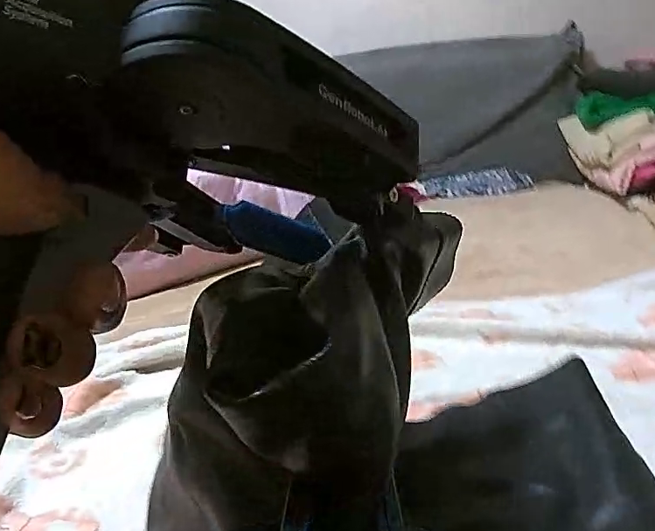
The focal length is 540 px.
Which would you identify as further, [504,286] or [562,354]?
[504,286]

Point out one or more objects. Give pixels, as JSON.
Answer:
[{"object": "flat black panel", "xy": [549, 481]}]

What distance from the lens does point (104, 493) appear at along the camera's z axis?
394 millimetres

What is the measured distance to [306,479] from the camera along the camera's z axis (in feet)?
0.361

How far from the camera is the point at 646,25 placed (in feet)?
6.167

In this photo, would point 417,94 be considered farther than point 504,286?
Yes

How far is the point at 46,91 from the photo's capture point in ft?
0.312

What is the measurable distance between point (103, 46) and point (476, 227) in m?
1.206

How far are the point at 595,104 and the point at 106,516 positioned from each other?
5.680ft

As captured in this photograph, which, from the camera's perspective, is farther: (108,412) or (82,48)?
(108,412)

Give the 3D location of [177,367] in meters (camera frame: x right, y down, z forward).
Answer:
(-0.188, 0.122, 0.640)

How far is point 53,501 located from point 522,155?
1.929 metres

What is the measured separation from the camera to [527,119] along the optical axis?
6.284ft

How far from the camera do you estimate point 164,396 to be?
54.9 cm

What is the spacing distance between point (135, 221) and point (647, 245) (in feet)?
3.218

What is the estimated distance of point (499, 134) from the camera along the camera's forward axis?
194.9 cm

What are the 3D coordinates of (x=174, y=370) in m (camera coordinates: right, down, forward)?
(-0.190, 0.126, 0.635)

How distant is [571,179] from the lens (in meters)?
1.882
